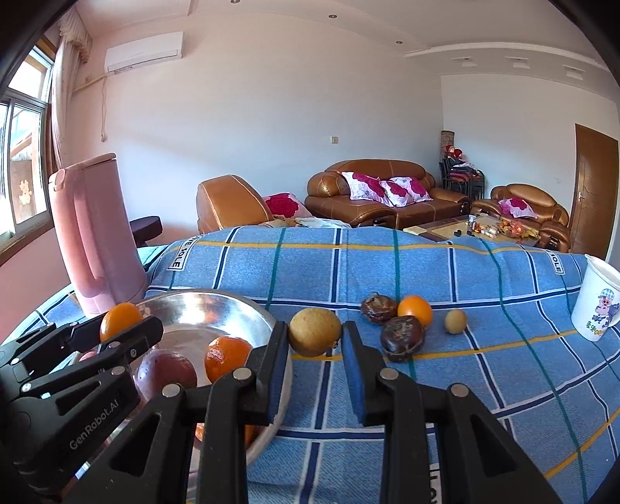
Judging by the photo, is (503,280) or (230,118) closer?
(503,280)

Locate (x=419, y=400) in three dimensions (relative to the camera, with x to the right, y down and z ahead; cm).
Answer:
(3.5, 4.3, 6.3)

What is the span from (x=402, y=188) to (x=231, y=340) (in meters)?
2.728

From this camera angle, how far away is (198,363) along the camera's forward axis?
0.199 meters

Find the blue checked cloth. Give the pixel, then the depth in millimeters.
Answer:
(460, 363), 185 millimeters

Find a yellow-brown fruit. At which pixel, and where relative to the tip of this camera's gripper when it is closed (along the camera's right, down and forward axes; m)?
(315, 332), offset (0.000, -0.006, -0.019)

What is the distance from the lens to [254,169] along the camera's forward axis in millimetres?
2259

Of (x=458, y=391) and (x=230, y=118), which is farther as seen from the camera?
(x=230, y=118)

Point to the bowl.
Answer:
(248, 310)

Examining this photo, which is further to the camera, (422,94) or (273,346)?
(422,94)

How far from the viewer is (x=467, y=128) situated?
9.966 feet

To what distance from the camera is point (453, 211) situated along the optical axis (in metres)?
2.660

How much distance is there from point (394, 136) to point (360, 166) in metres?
1.035

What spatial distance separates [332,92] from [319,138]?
0.657 meters

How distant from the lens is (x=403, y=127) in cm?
298.3

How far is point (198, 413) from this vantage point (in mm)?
63

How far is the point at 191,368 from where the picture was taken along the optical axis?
157mm

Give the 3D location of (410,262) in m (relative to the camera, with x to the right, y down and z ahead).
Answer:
(0.123, -0.006, 0.283)

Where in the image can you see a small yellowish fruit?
(454,321)

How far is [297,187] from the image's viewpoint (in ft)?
8.411

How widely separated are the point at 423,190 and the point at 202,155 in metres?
2.584

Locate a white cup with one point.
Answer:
(597, 306)
